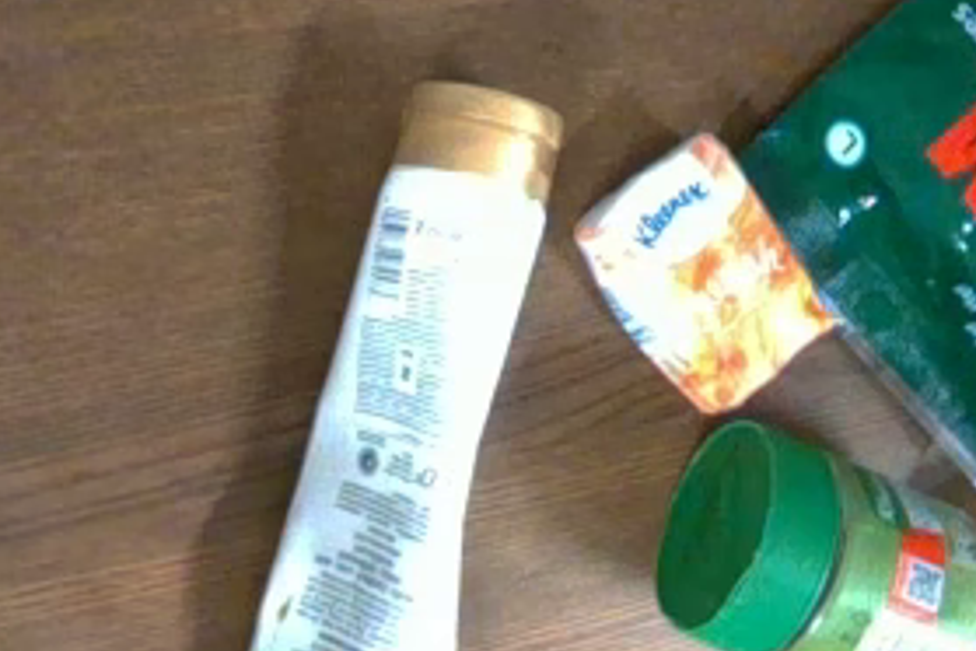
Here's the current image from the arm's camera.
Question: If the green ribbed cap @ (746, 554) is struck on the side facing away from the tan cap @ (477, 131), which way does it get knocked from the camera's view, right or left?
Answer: left

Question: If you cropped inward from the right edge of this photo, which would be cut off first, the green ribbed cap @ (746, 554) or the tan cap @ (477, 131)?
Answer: the green ribbed cap

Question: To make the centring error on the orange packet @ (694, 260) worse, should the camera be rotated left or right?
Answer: left

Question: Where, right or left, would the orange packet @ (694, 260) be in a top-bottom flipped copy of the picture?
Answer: right

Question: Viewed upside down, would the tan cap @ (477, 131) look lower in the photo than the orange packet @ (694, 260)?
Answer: yes

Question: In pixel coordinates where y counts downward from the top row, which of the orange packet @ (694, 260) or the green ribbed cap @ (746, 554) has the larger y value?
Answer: the green ribbed cap

